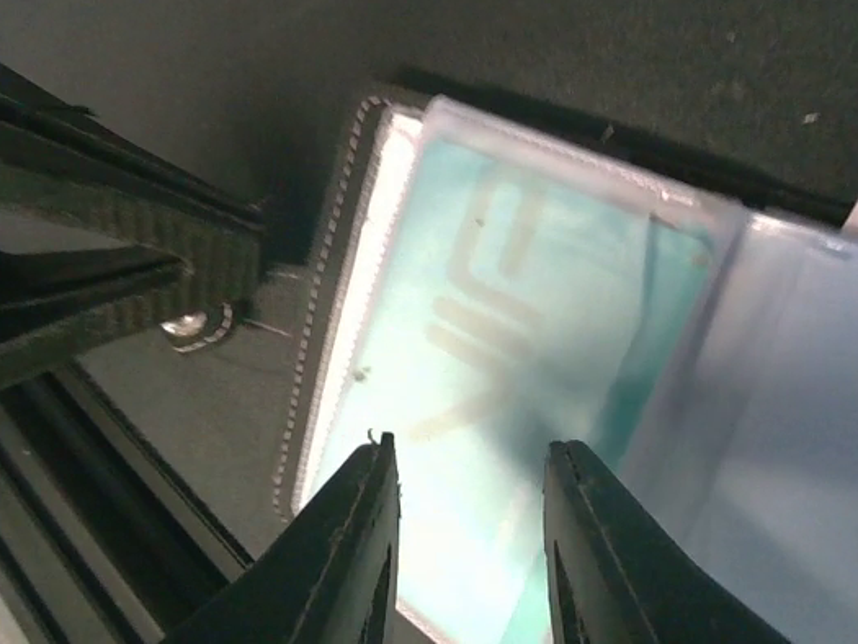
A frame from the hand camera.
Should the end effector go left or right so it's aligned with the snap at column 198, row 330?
My answer: left.
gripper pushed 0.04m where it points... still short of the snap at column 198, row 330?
yes
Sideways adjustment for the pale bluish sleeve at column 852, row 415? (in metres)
Just about 0.055m right.
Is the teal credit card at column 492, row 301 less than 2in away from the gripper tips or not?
yes
